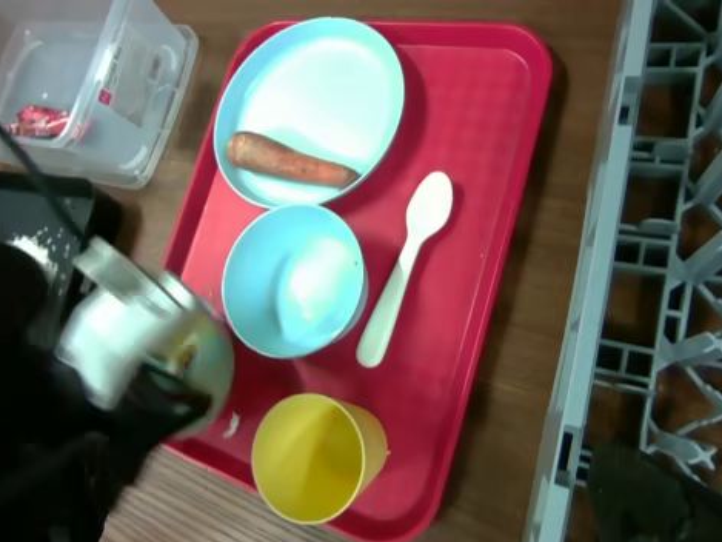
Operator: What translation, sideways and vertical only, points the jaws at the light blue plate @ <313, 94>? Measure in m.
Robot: left by 0.037 meters, then up by 0.032 meters
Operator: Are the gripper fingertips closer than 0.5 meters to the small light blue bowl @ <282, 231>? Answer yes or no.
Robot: yes
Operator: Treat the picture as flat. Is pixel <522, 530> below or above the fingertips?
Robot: below
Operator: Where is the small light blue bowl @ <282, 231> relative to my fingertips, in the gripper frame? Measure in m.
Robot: left by 0.058 meters, then down by 0.067 meters, then forward by 0.317 meters
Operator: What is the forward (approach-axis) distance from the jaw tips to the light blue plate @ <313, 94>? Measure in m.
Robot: 0.414 meters
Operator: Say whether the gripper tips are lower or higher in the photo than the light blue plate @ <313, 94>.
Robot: lower
